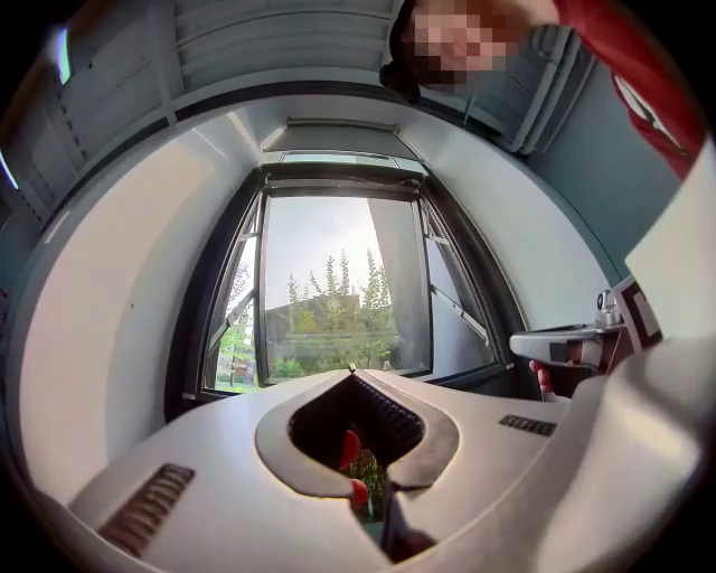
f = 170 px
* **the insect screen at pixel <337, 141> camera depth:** 27.0 inches
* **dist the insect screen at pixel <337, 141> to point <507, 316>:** 38.9 inches
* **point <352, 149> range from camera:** 24.7 inches
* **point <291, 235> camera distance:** 24.9 inches
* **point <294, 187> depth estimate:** 24.0 inches
